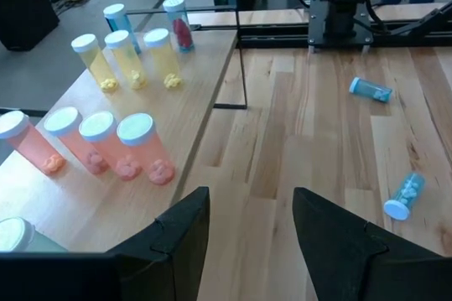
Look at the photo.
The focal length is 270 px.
If you cropped rows off the bottom of the photo one at a time, which of the pink bottle at x=12, y=128 or the yellow bottle at x=158, y=36 would disappear first?
Answer:
The pink bottle
Is it untrue that the pink bottle at x=12, y=128 is not right of the yellow bottle at x=158, y=36?
Answer:
No
Shove the yellow bottle at x=158, y=36 toward the pink bottle at x=12, y=128: does it go left or right in this picture?
Answer:
Left
If objects were handed over in order from the top of the image to the bottom, which of the yellow bottle at x=158, y=36 or the pink bottle at x=12, y=128 would be handed over last?
Answer:
The pink bottle
